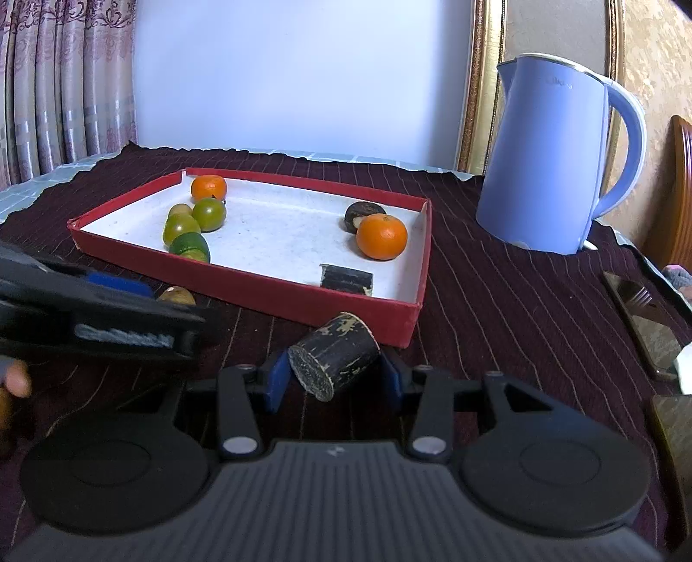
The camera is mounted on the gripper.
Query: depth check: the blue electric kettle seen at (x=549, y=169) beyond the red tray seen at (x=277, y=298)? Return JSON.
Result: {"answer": true}
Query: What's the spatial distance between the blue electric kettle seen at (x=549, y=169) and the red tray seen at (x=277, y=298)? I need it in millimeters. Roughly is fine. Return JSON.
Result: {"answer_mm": 307}
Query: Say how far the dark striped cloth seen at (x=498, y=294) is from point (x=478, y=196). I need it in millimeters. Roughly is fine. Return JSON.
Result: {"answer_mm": 293}
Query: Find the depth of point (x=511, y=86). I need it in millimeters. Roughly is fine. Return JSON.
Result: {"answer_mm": 294}
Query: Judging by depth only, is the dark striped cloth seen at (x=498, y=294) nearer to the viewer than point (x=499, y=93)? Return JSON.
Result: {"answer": true}
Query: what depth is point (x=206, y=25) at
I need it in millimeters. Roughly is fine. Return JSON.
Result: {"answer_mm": 767}
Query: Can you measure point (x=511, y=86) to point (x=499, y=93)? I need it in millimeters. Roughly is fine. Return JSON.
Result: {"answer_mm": 388}
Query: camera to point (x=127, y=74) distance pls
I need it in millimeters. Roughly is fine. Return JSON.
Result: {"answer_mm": 902}
